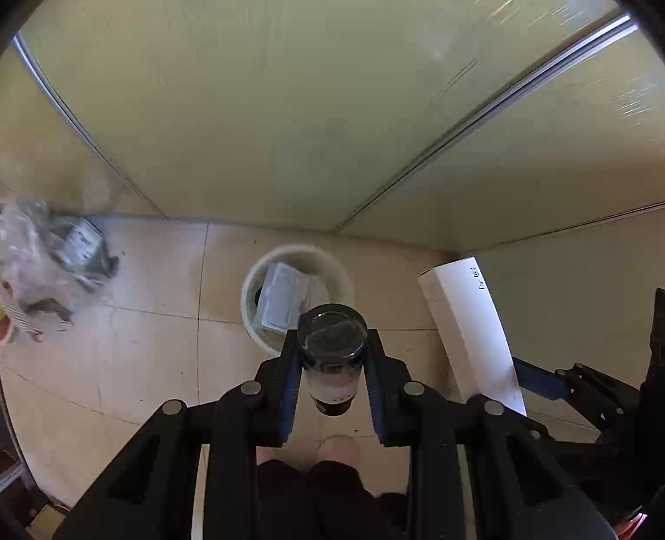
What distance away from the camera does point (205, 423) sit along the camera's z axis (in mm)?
65

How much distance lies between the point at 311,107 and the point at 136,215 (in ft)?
1.593

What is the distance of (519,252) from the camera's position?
1.433 feet

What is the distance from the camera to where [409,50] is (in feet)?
0.402

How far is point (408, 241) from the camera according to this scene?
58.6 cm

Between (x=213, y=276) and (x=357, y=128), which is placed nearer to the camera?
(x=357, y=128)

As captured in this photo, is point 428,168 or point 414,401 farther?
point 428,168

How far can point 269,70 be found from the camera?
5.91 inches

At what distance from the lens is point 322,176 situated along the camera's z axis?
0.332 metres

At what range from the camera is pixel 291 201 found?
0.419 m

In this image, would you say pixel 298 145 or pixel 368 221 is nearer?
pixel 298 145

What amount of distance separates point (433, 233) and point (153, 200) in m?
0.552

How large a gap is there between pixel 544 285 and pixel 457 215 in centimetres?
21.8

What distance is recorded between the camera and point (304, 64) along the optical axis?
145 mm

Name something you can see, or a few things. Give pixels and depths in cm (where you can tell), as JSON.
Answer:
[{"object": "round white bin", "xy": [250, 286], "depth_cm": 39.0}, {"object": "small glass bottle", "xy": [331, 356]}, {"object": "crumpled clear plastic bag", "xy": [26, 261]}, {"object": "tiled floor", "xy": [139, 360], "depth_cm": 44.3}, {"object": "clear plastic tray", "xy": [282, 299]}]

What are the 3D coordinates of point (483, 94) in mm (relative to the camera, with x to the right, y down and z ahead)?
(115, -135, 146)

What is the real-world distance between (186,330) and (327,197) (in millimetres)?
387

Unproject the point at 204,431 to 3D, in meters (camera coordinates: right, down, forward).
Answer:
(-0.039, 0.048, 0.063)
